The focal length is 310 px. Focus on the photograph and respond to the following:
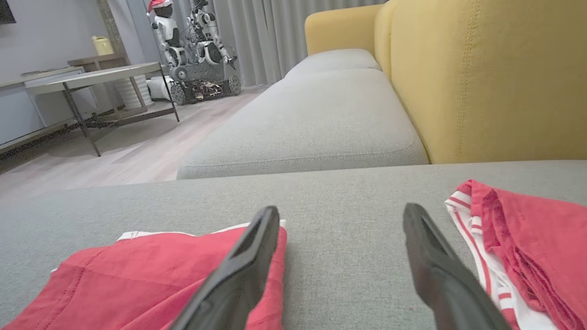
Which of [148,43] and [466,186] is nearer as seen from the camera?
[466,186]

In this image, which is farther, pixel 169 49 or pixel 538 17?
pixel 169 49

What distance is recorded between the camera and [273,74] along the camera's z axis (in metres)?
3.807

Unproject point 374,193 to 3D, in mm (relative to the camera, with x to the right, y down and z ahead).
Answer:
(97, 34, 363)

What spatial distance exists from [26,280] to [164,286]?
211 millimetres

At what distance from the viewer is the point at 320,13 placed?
2.795 m

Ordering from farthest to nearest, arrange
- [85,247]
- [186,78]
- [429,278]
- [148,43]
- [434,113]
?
[148,43], [186,78], [434,113], [85,247], [429,278]

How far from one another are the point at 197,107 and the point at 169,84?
1.758ft

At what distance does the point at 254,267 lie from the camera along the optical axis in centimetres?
8.3

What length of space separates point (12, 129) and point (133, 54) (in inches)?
68.81

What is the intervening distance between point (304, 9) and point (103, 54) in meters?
1.974

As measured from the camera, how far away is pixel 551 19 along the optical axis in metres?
0.406

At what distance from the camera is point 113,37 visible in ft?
10.695

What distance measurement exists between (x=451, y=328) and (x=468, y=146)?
0.536 m

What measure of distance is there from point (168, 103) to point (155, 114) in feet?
3.056

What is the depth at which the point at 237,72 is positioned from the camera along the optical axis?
3.549 metres

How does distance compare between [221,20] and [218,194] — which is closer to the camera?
[218,194]

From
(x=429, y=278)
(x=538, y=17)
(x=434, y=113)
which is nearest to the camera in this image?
(x=429, y=278)

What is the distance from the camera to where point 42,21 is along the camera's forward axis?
2.748m

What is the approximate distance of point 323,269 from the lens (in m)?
0.255

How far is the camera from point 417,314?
7.83 inches

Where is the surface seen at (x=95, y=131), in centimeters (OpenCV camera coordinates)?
(-161.6, -27.1, 279.1)

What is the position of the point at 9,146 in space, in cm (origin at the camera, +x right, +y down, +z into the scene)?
(-177.7, -11.3, 214.6)
